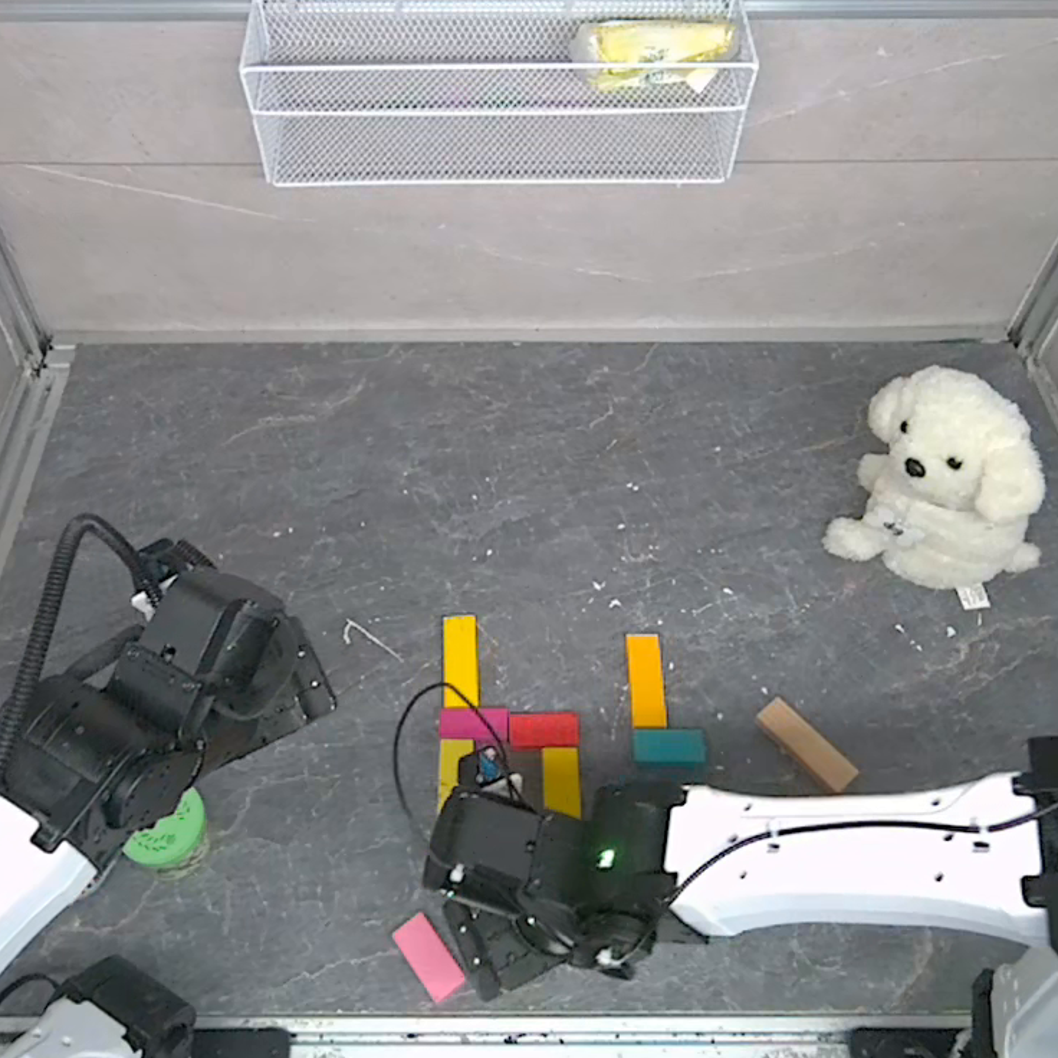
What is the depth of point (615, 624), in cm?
99.1
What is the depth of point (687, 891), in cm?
52.6
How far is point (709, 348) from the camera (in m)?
1.225
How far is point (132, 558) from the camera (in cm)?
63.8
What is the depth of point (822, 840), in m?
0.504
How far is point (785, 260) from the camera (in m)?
1.186
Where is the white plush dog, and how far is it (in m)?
(952, 493), 0.910 m
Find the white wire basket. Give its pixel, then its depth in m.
(571, 86), 0.913 m
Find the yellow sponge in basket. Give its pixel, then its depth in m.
(618, 51), 0.872 m
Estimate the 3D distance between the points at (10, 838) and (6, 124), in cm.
81.0
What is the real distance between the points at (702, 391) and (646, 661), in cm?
35.8
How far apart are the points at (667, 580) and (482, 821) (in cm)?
46.4
